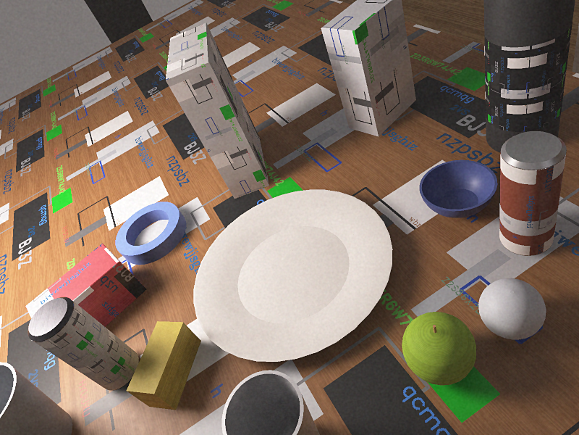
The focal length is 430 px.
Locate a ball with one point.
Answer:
[512, 309]

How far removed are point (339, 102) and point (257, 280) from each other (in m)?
0.401

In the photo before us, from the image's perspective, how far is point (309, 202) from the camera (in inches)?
24.45

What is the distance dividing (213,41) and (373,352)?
0.503m

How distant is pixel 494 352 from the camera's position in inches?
16.31

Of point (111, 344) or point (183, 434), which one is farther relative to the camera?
point (111, 344)

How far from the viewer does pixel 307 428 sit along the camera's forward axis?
0.351 metres

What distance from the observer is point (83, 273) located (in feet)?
1.939

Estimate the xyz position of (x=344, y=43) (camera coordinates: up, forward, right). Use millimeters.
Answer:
(244, 606, 77)

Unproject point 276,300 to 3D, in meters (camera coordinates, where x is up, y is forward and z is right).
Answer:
(-0.103, 0.536, -0.017)

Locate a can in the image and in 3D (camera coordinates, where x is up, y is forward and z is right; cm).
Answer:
(83, 343), at (-13.5, 46.5, -22.2)

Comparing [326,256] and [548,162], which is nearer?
[548,162]

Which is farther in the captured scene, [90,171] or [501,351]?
[90,171]

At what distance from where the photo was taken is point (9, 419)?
42.7 centimetres

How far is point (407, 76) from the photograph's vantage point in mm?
690

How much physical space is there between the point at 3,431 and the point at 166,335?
0.572 feet

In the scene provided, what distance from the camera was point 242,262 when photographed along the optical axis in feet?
1.964

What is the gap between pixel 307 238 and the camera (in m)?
0.589

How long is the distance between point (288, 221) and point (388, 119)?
242 millimetres
